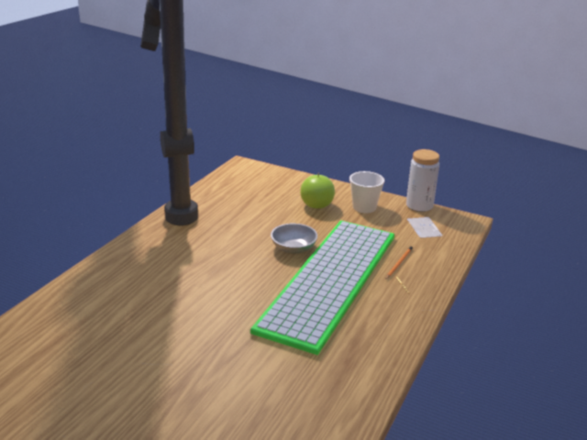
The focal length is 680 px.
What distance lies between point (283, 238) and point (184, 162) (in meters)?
0.27

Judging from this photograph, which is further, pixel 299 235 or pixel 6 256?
pixel 6 256

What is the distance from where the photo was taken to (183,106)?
1394 mm

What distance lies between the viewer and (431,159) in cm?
153.8

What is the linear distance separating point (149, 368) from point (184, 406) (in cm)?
10.8

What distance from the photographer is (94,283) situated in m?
1.32

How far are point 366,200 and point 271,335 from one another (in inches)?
20.03

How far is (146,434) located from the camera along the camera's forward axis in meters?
0.99

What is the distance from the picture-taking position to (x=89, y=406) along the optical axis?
1.04m

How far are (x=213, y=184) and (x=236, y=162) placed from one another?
0.466 feet

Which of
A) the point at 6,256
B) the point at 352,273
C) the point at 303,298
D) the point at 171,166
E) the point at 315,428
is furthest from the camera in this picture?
the point at 6,256

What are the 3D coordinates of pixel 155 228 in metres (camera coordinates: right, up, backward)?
(-0.305, -0.019, -1.504)

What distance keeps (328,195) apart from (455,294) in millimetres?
392

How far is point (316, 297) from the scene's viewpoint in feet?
4.16

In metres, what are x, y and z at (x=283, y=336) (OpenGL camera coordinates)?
(-0.016, -0.202, -1.170)

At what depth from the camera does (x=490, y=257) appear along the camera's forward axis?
283.1 cm

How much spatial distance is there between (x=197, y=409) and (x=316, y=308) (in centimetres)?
30.6

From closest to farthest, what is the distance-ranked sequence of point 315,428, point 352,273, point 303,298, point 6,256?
point 315,428
point 303,298
point 352,273
point 6,256

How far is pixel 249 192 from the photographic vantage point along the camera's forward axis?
5.478 ft

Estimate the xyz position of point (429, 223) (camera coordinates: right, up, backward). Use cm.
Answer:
(31.5, -0.7, -155.7)

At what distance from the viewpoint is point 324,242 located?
1445 millimetres

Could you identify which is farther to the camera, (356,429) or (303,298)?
(303,298)

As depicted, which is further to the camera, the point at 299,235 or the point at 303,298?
the point at 299,235
